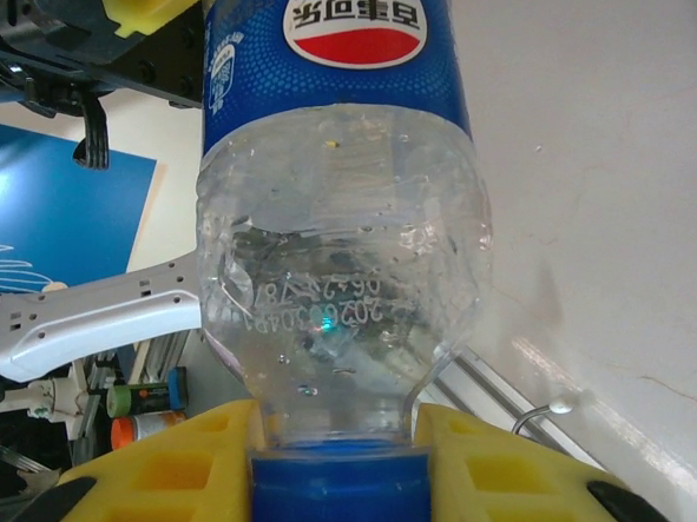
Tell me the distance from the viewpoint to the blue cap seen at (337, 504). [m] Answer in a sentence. The depth of the blue cap seen at (337, 504) is 0.066 meters.
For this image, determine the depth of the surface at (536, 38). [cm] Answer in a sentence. The surface at (536, 38) is at a depth of 36.9 centimeters.
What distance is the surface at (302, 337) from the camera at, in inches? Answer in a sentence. Along the camera's viewing axis, the surface at (302, 337) is 2.9 inches out.
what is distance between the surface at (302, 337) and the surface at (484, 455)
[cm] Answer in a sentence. The surface at (484, 455) lies at a distance from the surface at (302, 337) of about 3.3 centimeters.
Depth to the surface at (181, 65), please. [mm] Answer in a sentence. The range from the camera to the surface at (181, 65) is 145 millimeters.
